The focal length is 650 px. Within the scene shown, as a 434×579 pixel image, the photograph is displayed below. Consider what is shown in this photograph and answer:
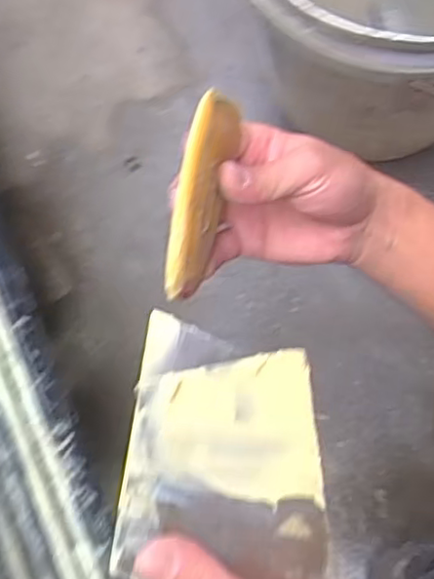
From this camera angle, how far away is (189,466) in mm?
290

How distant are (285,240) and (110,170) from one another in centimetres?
50.9

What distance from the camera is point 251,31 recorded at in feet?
2.624

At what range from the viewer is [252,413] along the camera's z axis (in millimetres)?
288

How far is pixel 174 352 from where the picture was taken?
329 mm

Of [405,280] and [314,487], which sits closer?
[314,487]

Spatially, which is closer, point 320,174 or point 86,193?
point 320,174

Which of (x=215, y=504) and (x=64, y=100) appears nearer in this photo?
(x=215, y=504)

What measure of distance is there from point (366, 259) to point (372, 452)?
17.90 inches

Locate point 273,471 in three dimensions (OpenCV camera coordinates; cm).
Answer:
(2.5, 7.8, 29.4)

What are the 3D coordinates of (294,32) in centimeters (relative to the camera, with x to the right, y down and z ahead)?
(6.1, -20.6, 49.7)

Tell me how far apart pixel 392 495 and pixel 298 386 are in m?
0.552

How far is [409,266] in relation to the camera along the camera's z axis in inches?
15.32

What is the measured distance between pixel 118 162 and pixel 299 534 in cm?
62.6

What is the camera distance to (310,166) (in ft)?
1.102

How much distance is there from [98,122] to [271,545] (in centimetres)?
66.5

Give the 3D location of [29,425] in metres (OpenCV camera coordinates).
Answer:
(-0.134, 0.096, 0.503)

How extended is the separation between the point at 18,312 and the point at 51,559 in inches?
6.86

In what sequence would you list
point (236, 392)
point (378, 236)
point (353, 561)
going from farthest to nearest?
point (353, 561)
point (378, 236)
point (236, 392)

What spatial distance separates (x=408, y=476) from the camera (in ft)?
2.542

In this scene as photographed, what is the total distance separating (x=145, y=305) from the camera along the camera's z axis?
2.806ft

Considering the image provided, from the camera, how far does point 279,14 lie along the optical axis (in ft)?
1.617

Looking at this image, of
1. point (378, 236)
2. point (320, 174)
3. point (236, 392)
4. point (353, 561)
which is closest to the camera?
point (236, 392)
